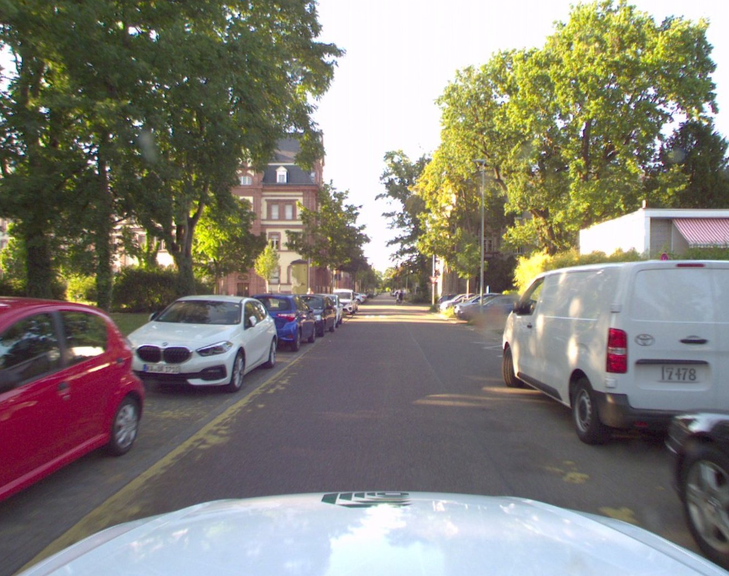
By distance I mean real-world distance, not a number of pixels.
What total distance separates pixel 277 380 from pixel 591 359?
5.63m

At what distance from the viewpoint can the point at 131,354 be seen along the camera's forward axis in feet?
16.8

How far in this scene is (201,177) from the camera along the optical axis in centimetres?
1629

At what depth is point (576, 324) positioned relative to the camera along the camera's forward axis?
583 centimetres

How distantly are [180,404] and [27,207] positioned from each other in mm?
10619

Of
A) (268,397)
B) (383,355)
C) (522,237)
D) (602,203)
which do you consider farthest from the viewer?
(522,237)

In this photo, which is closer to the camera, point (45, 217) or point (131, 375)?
point (131, 375)

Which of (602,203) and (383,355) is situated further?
(602,203)

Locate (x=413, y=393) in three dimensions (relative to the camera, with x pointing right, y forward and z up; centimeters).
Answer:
(74, 818, -160)

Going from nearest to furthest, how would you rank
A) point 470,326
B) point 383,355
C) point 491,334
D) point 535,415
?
point 535,415, point 383,355, point 491,334, point 470,326

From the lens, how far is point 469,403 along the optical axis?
7514mm

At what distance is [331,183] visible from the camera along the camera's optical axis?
35099mm

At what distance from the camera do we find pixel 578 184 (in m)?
38.9

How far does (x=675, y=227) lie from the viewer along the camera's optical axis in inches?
1219

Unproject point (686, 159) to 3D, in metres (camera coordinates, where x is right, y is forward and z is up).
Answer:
(24.48, 40.92, 9.63)

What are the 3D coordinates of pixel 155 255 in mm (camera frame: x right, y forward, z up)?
(-23180, 59047, 3529)

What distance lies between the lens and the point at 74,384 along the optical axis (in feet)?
13.5

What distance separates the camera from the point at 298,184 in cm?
7011

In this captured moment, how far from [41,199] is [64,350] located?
12406mm

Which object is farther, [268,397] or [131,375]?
[268,397]

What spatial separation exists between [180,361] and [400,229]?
228 ft

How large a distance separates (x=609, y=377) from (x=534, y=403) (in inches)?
97.6

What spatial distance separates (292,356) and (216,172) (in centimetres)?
716
